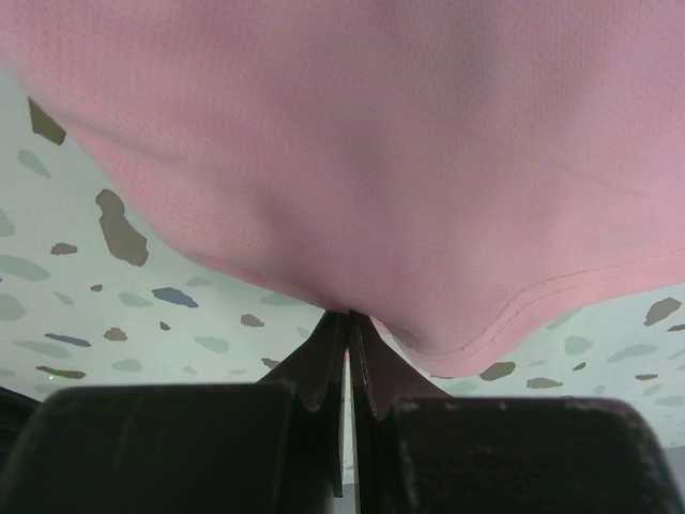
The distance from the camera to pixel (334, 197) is 112 mm.
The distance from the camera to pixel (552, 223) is 125 mm.
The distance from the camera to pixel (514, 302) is 151 mm.
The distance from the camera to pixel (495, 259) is 134 mm.
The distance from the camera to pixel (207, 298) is 149 mm.
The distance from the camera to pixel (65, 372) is 189 mm.
